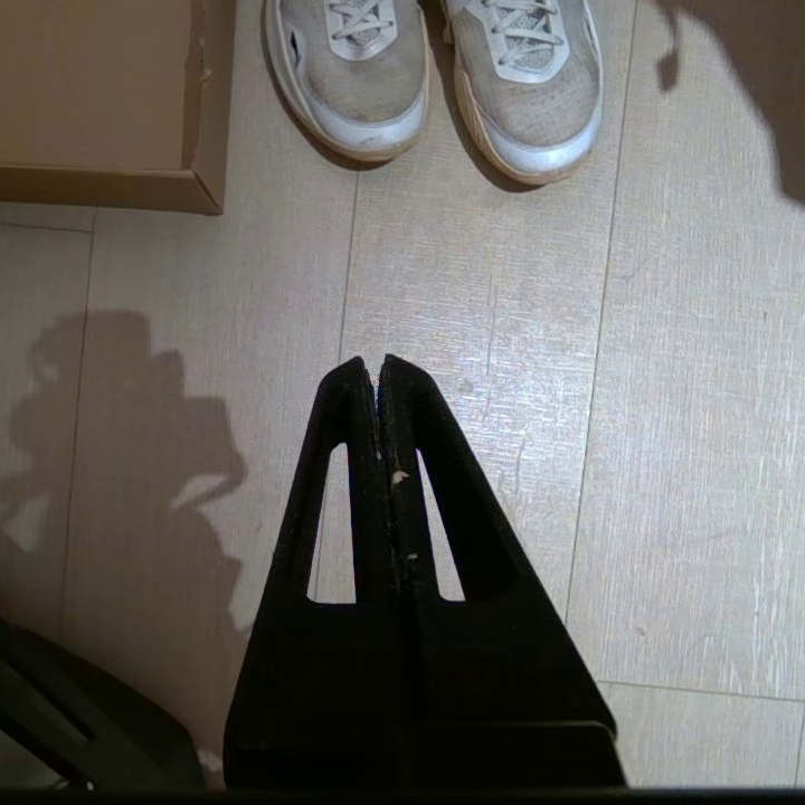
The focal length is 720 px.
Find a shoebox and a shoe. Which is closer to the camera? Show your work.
Shoebox: pixel (46, 102), depth ≈ 56.6 cm
Shoe: pixel (349, 48), depth ≈ 51.2 cm
Comparison: 51.2 < 56.6
Closer to the camera: shoe
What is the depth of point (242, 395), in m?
0.580
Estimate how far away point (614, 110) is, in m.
0.563
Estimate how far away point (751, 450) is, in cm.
57.7
